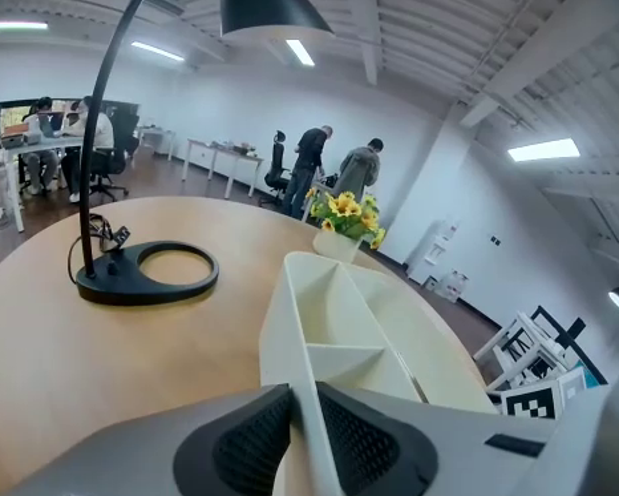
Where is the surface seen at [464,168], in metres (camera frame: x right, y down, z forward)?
(2.490, -1.367, 2.762)

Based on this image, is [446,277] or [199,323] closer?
[199,323]

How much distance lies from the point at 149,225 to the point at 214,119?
449.7 centimetres

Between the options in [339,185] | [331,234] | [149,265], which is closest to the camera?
[149,265]

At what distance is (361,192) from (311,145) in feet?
3.076

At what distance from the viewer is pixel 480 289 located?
3168 millimetres

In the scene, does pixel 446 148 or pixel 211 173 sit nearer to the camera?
pixel 446 148

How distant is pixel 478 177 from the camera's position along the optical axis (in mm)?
2728

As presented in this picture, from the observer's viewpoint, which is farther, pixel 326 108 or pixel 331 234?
pixel 326 108

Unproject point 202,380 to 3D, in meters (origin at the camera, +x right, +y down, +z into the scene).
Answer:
(-0.111, 0.134, 0.163)

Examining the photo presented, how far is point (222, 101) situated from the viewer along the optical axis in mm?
3476

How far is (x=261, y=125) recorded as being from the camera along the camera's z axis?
348.9 centimetres

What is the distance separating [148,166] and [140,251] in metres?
4.355

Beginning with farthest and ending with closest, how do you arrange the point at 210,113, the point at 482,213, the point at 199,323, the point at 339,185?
the point at 210,113 → the point at 482,213 → the point at 339,185 → the point at 199,323

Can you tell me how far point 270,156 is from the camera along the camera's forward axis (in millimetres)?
3640

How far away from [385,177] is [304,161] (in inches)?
57.81

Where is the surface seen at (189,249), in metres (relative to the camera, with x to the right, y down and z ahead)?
(-0.221, -0.002, 0.337)

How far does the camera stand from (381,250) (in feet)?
11.643

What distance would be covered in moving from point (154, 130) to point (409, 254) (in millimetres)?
5814

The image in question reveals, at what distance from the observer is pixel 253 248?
1.453 ft

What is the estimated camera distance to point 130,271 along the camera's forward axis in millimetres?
226

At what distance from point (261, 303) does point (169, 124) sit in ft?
18.739

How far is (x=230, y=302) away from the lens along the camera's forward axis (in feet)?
0.905
